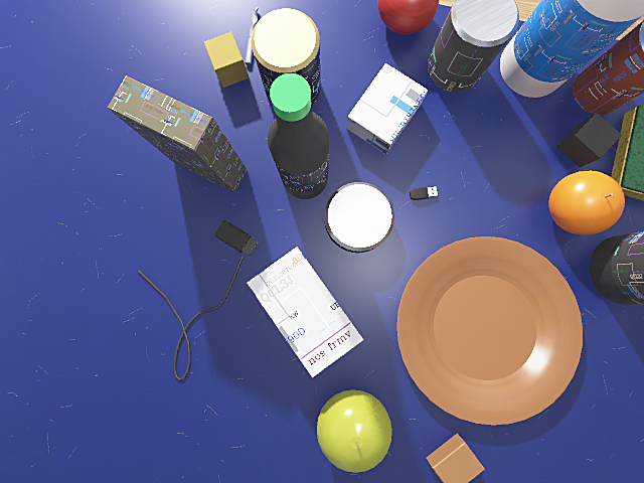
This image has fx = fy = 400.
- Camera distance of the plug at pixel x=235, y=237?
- 508 mm
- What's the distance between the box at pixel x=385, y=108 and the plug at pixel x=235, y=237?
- 246 mm
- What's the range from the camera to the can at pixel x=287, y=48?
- 431 mm
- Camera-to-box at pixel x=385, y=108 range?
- 498 mm
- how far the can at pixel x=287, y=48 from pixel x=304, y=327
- 297 mm
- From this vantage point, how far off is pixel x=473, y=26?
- 432 mm
